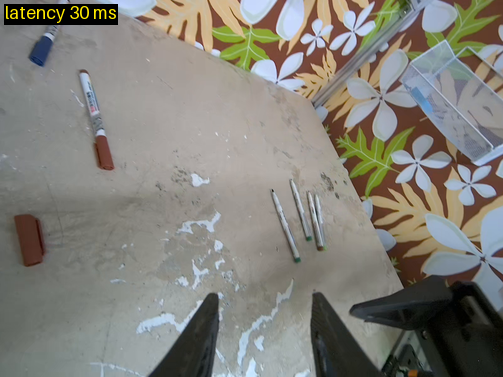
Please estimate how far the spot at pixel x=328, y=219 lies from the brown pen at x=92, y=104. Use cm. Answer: 47.2 centimetres
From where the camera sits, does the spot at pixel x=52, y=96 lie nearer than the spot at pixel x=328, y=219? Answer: yes
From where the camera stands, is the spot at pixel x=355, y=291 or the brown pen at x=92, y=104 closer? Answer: the brown pen at x=92, y=104
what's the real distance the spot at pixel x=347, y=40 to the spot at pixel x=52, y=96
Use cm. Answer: 74.2 centimetres
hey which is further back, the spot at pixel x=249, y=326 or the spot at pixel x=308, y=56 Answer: the spot at pixel x=308, y=56
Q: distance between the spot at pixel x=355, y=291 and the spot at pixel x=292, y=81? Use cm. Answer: 62.9 centimetres
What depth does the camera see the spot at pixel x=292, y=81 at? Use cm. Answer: 72.7 centimetres
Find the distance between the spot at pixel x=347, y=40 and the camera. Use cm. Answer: 64.6 centimetres
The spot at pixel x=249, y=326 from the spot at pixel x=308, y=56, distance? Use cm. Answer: 69.7 centimetres
